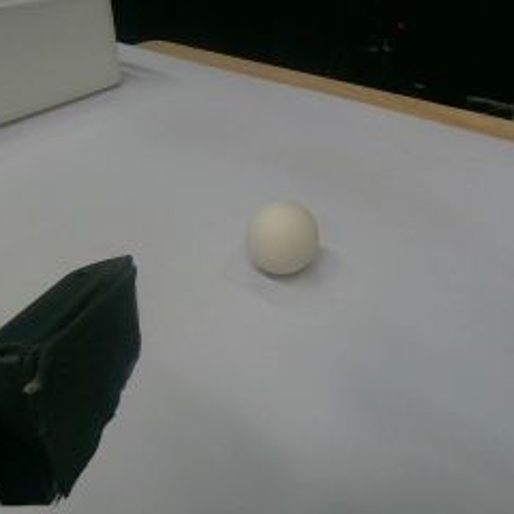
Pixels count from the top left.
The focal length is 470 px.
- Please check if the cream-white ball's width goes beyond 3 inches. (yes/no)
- no
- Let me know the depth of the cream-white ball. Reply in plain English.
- Somewhere near 9.6 inches.
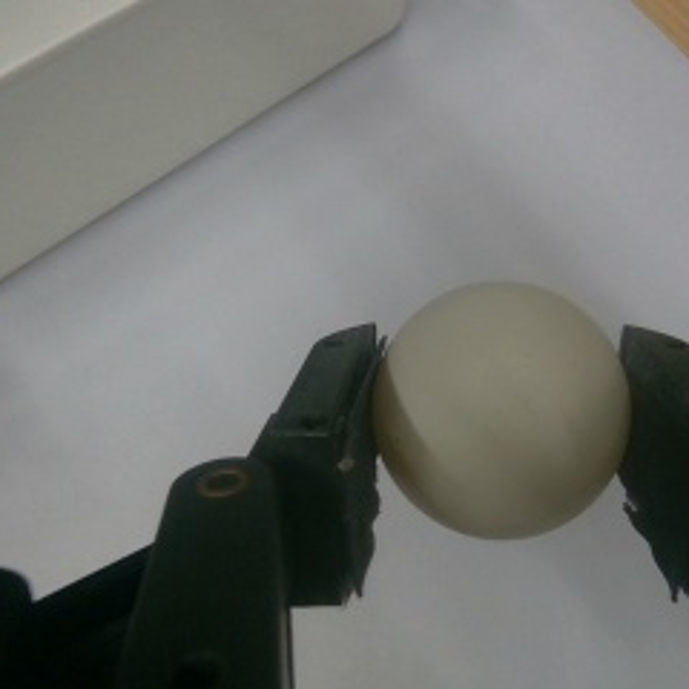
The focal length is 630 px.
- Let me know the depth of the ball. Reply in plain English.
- Somewhere near 3.5 inches.
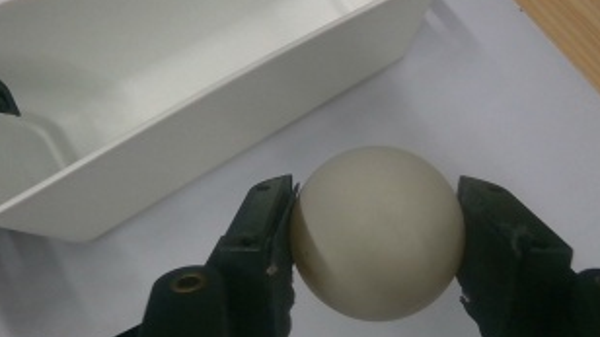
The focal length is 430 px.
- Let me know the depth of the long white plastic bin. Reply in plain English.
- Somewhere near 11.3 inches.
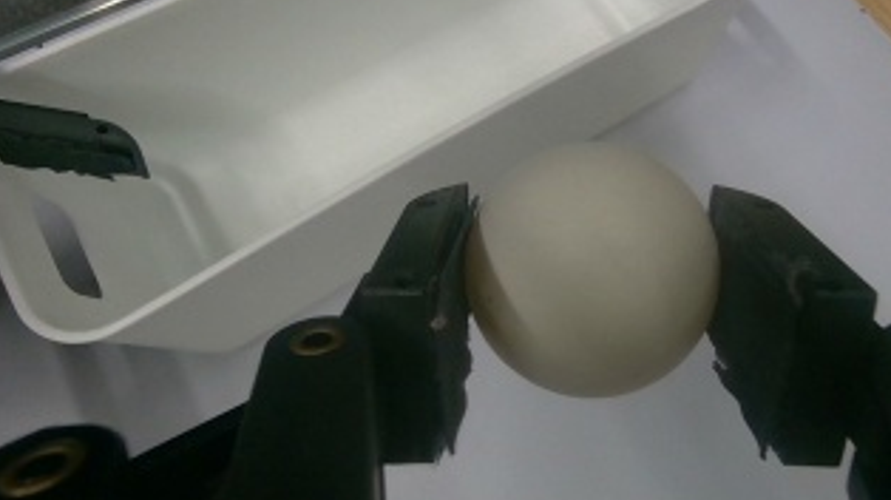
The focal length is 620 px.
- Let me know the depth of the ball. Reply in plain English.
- Somewhere near 3.4 inches.
